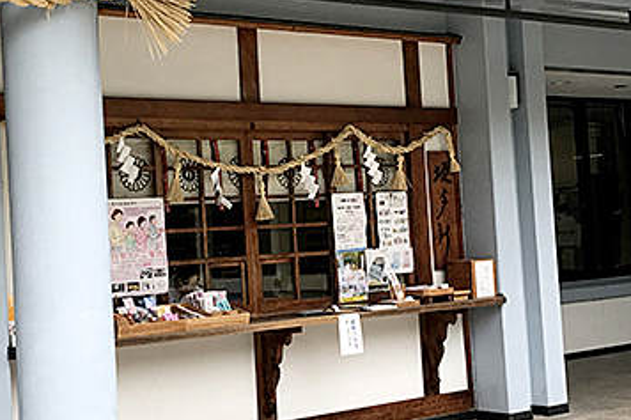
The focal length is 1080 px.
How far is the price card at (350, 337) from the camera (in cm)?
665.2
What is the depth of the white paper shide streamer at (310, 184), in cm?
694.5
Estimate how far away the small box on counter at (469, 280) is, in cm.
753.1
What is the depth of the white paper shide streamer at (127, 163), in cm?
616.6
